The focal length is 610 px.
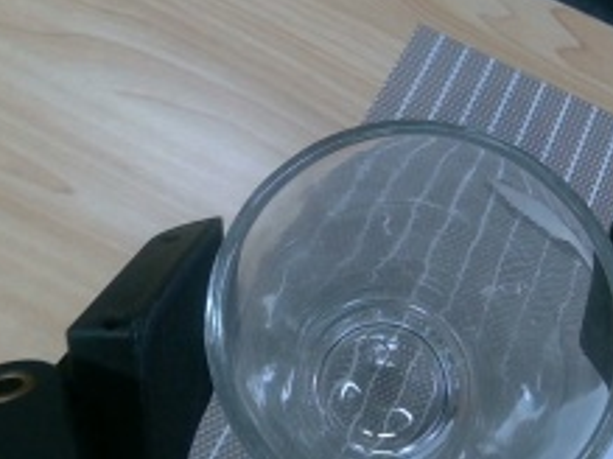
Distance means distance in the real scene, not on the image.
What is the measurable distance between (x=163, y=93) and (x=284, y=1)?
71 mm

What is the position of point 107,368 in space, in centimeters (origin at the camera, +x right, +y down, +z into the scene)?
(-2.3, 1.6, 7.3)

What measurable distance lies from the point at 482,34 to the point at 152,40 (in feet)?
0.488

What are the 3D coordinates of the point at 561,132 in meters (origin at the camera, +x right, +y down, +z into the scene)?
(0.112, -0.042, 0.260)

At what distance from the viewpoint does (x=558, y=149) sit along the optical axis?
0.257 m

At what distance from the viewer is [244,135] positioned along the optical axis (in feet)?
0.841

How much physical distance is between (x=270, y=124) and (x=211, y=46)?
47 mm

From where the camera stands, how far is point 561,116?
263mm

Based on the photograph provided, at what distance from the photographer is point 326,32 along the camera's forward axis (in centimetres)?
27.6

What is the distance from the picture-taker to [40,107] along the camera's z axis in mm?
259

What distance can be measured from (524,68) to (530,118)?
27mm

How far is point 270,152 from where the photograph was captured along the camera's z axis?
0.254m

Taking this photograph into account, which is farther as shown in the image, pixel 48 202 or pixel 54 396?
pixel 48 202

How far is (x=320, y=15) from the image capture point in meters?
0.279

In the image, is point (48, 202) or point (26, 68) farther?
point (26, 68)

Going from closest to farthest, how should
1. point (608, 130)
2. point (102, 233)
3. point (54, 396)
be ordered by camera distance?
point (54, 396), point (102, 233), point (608, 130)

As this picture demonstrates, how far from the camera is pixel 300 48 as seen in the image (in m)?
0.272
